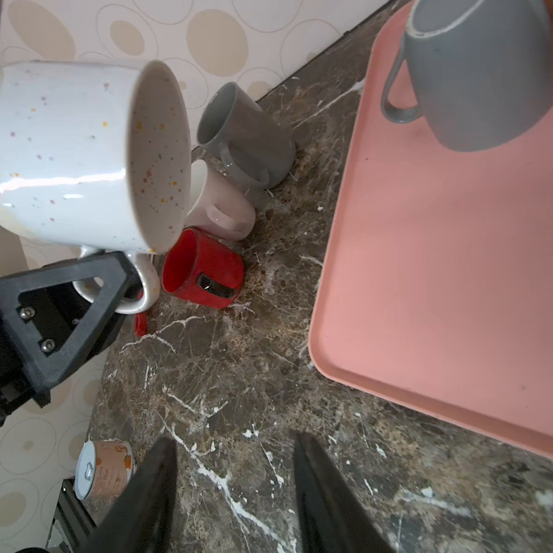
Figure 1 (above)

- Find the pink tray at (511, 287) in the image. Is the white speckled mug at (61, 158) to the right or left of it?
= left
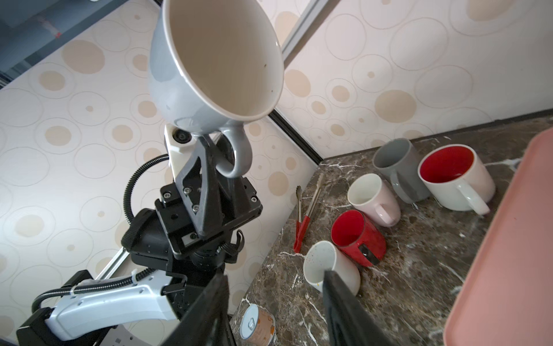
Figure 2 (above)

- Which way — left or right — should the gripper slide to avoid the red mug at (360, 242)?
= left
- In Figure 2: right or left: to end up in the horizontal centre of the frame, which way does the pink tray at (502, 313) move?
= left
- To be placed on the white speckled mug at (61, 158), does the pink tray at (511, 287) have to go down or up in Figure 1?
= up
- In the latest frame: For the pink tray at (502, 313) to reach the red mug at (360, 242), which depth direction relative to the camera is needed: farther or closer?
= farther
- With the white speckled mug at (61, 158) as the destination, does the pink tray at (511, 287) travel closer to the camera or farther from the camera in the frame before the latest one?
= closer
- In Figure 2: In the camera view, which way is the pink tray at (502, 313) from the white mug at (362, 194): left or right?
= right
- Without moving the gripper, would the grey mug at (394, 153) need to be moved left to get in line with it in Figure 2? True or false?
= True
